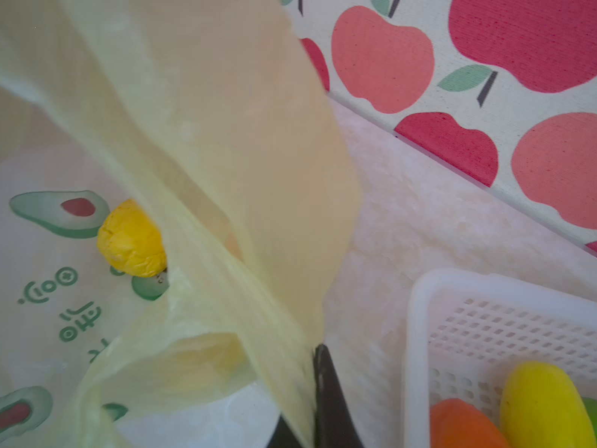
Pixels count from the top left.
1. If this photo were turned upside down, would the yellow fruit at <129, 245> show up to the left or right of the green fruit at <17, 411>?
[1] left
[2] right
[1]
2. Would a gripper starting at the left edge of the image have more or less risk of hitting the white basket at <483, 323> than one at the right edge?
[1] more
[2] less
[2]
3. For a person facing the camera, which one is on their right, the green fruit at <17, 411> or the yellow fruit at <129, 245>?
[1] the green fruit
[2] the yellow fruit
[1]
